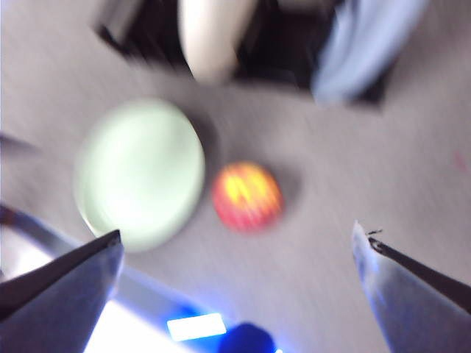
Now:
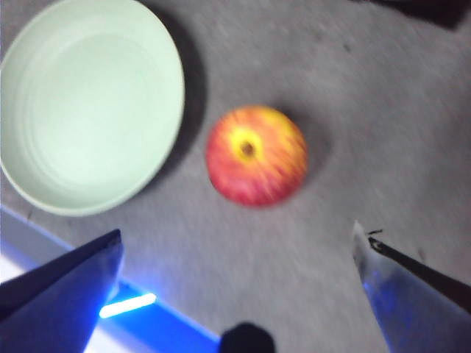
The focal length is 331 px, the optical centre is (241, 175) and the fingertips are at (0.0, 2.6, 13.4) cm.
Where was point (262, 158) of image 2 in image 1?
[253, 197]
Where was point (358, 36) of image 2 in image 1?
[318, 123]
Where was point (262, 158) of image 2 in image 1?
[253, 197]
